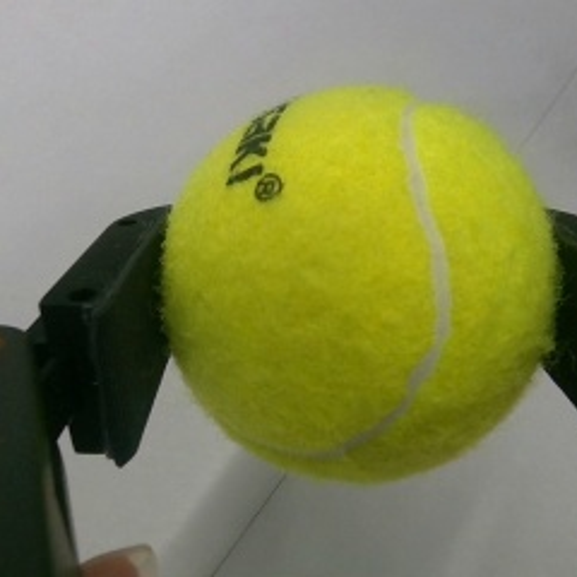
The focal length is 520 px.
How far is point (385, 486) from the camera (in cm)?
16.5
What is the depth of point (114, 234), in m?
0.10
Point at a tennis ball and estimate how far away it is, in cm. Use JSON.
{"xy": [359, 256], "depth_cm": 7.4}
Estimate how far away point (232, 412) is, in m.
0.09
